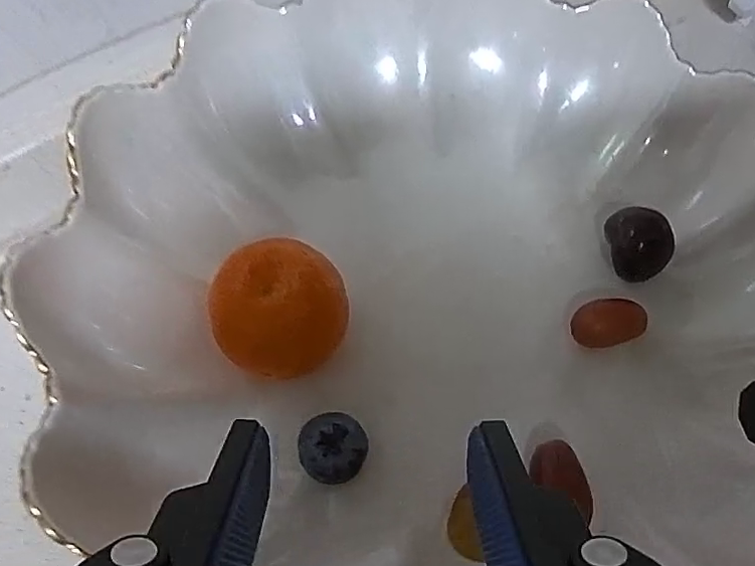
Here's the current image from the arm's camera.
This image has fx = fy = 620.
Operator: Tell which is farther away: the white scalloped bowl or the blueberry at column 333, row 443.
Robot: the white scalloped bowl
Operator: the blueberry at column 333, row 443, width
Robot: 2.2 centimeters
